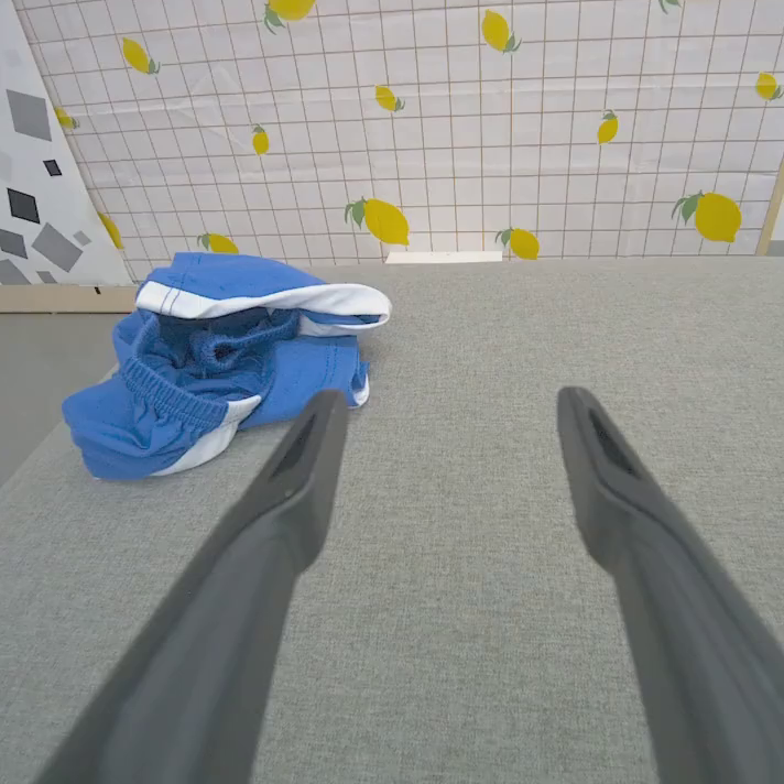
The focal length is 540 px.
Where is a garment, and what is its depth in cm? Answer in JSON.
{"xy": [228, 361], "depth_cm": 34.0}
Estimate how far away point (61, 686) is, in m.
0.22
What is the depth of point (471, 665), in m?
0.21
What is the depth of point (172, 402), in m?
0.28
